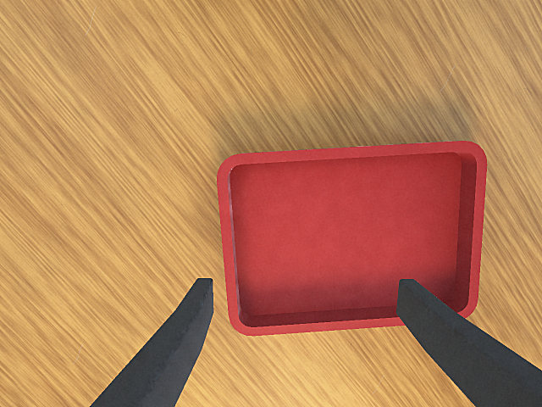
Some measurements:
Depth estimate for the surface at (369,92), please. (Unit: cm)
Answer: 22.1 centimeters
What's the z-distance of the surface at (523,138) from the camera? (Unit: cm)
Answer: 23.0 centimeters
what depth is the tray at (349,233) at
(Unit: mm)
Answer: 235 millimeters
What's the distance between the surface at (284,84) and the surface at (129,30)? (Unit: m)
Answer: 0.111 meters
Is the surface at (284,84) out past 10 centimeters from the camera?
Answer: yep
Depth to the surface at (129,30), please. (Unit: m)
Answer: 0.209 meters
